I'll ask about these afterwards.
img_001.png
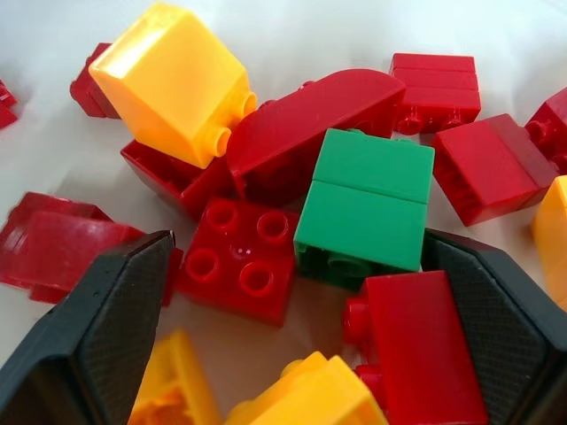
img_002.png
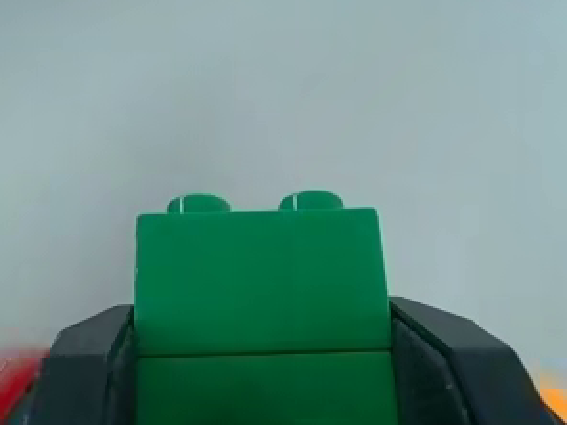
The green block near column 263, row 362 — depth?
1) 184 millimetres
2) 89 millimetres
2)
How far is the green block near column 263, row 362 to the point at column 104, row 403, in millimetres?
25 millimetres
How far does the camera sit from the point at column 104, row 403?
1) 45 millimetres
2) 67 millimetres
2)
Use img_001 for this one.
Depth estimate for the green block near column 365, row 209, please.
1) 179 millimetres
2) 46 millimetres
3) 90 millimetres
3)
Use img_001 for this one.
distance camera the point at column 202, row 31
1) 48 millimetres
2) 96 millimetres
2)
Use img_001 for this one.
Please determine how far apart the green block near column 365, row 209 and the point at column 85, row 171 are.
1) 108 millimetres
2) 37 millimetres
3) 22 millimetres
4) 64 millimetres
1)
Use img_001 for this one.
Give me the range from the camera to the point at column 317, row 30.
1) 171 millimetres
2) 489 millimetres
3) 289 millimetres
1)
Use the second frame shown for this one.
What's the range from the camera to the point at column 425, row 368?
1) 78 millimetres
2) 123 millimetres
1)
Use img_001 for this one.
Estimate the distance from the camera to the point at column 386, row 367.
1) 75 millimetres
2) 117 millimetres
1)
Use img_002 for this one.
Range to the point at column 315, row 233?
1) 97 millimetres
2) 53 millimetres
1)
